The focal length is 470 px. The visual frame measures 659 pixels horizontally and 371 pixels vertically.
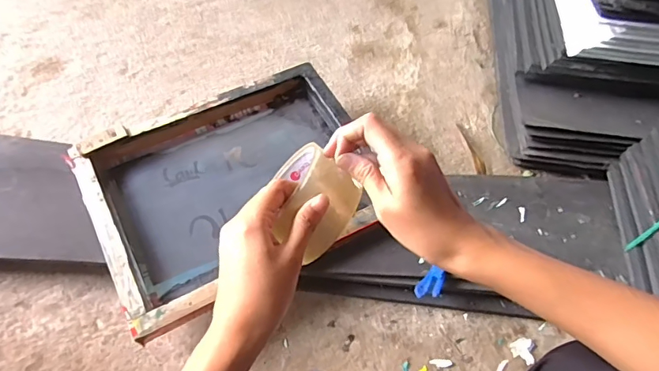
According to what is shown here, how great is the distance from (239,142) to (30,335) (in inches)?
17.33

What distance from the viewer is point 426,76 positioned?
1018mm

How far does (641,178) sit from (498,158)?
0.245m

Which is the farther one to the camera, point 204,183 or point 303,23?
point 303,23

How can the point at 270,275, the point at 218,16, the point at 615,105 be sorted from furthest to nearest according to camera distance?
the point at 218,16 > the point at 615,105 > the point at 270,275

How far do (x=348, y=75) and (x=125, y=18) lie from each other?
1.792ft

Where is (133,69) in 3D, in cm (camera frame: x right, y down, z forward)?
(-42.1, -24.9, 100.3)

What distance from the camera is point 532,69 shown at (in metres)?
0.810

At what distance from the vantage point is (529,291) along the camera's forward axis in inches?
11.68

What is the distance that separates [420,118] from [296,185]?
66.3 centimetres

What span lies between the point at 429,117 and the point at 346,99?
176 millimetres

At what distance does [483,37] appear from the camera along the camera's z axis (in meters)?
1.088

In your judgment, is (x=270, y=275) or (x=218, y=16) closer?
(x=270, y=275)

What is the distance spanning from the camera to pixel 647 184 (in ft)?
2.324

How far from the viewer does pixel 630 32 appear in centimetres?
64.4

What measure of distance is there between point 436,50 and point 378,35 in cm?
13.8

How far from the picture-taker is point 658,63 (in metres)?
0.701

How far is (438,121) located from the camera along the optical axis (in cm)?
94.7

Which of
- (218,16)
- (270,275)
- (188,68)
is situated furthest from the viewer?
(218,16)

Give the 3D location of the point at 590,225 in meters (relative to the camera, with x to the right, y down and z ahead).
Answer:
(0.427, 0.065, 0.760)

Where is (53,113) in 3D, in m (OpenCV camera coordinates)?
(-0.551, -0.144, 0.928)

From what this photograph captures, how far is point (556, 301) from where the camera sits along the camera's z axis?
291mm

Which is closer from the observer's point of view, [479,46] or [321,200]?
[321,200]
